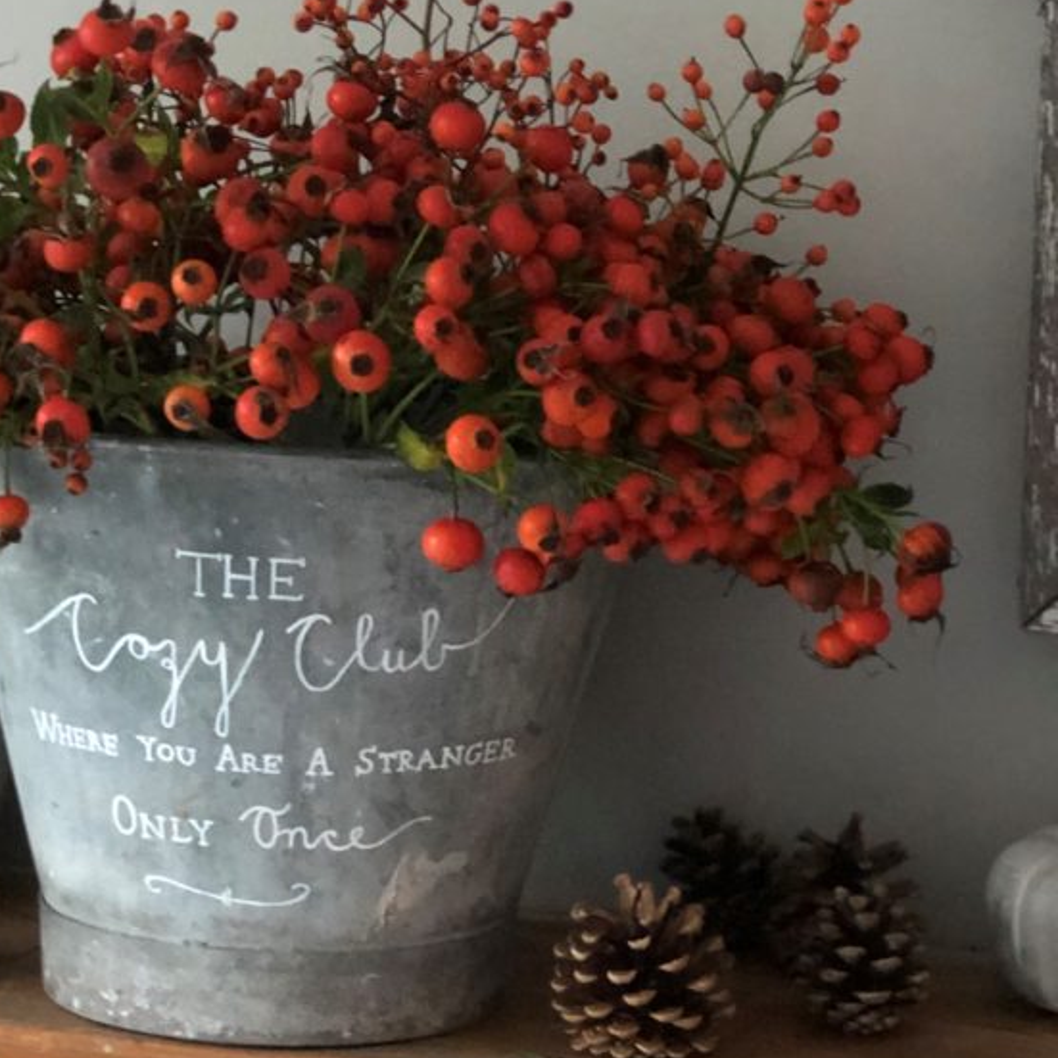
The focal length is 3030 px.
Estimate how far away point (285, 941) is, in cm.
98.9
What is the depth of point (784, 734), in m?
1.152
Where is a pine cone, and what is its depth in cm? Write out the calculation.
Pixel: (642, 978)
Opposite edges: (573, 911), (715, 1047)
Apparent size = sqrt((715 - 573)^2 + (1047 - 911)^2) = 197 px
True size: about 6.5 cm
Depth = focal length * true size / apparent size = 3030 * 6.5 / 197 = 100.0 cm
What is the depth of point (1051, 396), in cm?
109.7
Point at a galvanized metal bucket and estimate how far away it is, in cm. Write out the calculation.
Pixel: (273, 742)
Opposite edges: (114, 446), (427, 1030)
Apparent size = sqrt((427 - 114)^2 + (1030 - 446)^2) = 663 px
True size: about 21.5 cm
Depth = focal length * true size / apparent size = 3030 * 21.5 / 663 = 98.3 cm
